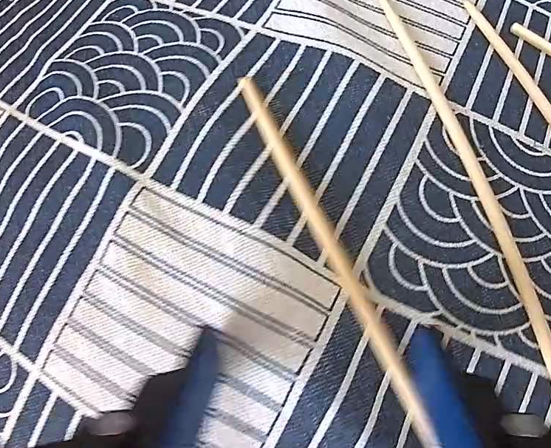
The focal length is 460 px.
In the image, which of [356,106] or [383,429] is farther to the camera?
[356,106]

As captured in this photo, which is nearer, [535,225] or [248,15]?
[535,225]

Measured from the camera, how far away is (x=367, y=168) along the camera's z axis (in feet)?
0.465

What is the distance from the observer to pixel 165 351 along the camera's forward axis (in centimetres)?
12.8

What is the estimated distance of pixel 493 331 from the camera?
0.121m

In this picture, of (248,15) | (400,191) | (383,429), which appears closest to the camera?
(383,429)

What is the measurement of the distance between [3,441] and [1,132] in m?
0.118

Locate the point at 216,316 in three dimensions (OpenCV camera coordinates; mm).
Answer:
(-17, 27, 131)

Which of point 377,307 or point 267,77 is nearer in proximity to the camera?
point 377,307

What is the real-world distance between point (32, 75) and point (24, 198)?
5.9cm

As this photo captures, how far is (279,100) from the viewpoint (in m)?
0.155

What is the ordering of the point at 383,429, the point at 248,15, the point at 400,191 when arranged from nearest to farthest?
the point at 383,429 → the point at 400,191 → the point at 248,15

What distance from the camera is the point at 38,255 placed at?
0.466 ft

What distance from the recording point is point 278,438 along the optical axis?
11.8cm

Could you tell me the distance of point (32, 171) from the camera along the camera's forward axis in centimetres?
15.3

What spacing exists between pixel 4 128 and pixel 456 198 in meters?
0.175

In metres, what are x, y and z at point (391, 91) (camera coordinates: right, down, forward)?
(0.040, -0.046, 0.150)

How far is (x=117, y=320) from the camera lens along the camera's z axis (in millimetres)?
133

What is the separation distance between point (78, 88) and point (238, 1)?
0.242ft

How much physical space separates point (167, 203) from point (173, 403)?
0.074m

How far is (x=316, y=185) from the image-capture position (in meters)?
0.142

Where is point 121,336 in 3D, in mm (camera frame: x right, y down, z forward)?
(-47, 34, 131)
